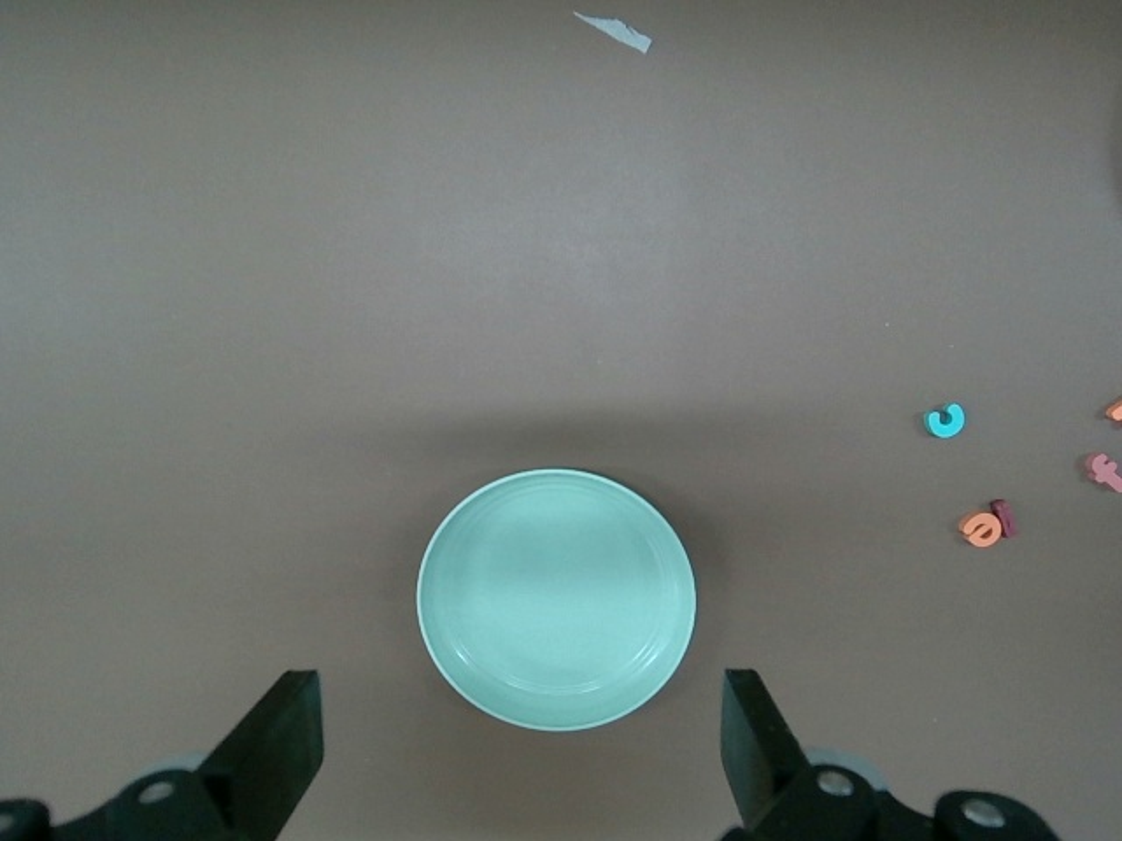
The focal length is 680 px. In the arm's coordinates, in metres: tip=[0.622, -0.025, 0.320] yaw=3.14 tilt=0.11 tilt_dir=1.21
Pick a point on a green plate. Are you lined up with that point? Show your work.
Green plate: at (554, 586)
Spot straight below the gripper: (568, 429)
Error right in the image ~ -0.013 m
Error up in the image ~ -0.115 m
Image right, in the arm's axes = (cos(yaw), sin(yaw)) = (cos(3.14), sin(3.14)) = (-1.000, 0.002)
Image up, in the arm's axes = (-sin(yaw), cos(yaw)) = (-0.002, -1.000)
Move = error right * image right + error up * image up = -0.013 * (-1.000, 0.002) + (-0.115) * (-0.002, -1.000) = (0.013, 0.115) m
Goal = tip + move = (0.622, -0.025) + (0.013, 0.115) = (0.635, 0.090) m
Length of the move = sqrt(0.013**2 + 0.115**2) = 0.116 m
Lined up (within 0.02 m)? 0.116 >= 0.02, so no
